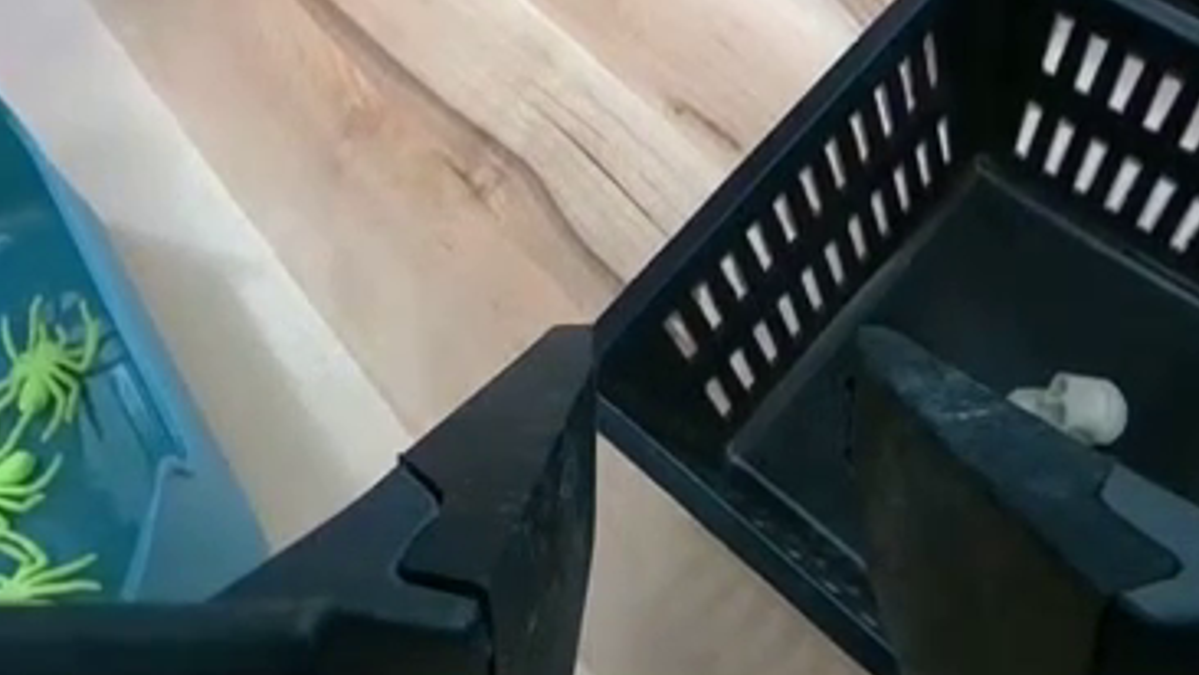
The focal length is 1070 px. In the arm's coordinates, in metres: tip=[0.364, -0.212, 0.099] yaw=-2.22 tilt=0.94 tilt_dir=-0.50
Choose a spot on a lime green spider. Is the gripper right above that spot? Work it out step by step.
Lime green spider: at (54, 358)
Where the gripper would land: (791, 524)
Gap right in the picture ≈ -0.162 m
Gap up in the picture ≈ 0.056 m
Picture right, in the arm's axes = (cos(yaw), sin(yaw)) = (cos(-2.22), sin(-2.22)) = (-0.605, -0.797)
Picture up, in the arm's axes = (-sin(yaw), cos(yaw)) = (0.797, -0.605)
Move = gap right × picture right + gap up × picture up = -0.162 × (-0.605, -0.797) + 0.056 × (0.797, -0.605) = (0.143, 0.095) m
Target = tip + move = (0.364, -0.212) + (0.143, 0.095) = (0.507, -0.117) m
Distance to move = √(0.143² + 0.095²) = 0.172 m
Lined up (within 0.02 m)? 0.172 ≥ 0.02, so no
